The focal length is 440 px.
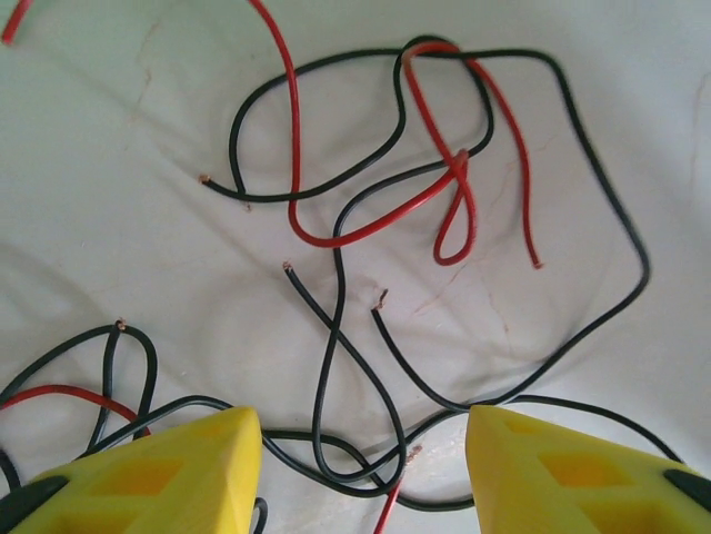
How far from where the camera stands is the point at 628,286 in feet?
0.70

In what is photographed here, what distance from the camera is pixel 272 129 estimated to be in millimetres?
186

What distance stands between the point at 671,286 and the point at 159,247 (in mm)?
242

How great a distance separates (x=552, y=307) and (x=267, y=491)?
0.492 ft

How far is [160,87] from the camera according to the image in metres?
0.18

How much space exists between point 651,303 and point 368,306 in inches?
5.67

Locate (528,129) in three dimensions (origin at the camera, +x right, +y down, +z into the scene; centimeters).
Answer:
(8.3, -6.6, 20.9)

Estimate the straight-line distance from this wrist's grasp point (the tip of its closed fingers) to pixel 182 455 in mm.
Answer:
38

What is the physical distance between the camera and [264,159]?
185mm

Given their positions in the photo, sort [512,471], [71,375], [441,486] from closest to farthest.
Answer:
1. [512,471]
2. [71,375]
3. [441,486]

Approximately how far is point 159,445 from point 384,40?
0.618 feet

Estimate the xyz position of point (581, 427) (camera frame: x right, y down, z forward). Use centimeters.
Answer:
(10.6, 7.6, 20.4)

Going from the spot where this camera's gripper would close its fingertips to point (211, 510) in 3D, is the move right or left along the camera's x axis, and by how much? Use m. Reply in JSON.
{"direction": "left", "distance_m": 0.024}

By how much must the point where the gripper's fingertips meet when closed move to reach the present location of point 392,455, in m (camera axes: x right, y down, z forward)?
(0.014, 0.045, 0.090)

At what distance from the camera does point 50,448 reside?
0.16 meters

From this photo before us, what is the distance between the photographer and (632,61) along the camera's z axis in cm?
22.2

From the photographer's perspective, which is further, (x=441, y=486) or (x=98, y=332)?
(x=441, y=486)

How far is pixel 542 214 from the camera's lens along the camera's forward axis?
20.7cm

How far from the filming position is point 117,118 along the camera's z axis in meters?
0.17

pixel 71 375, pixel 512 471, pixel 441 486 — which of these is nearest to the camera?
pixel 512 471

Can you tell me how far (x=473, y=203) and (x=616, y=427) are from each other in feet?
0.42

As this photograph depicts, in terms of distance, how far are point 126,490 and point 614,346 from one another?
8.50 inches

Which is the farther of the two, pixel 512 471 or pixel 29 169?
pixel 29 169

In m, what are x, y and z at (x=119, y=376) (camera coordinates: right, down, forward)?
(-0.092, 0.043, 0.169)

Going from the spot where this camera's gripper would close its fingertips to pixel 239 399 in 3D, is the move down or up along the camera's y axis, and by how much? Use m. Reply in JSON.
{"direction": "down", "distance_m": 0.019}

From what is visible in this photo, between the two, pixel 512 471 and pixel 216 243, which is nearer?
pixel 512 471

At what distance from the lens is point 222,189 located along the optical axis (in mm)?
178
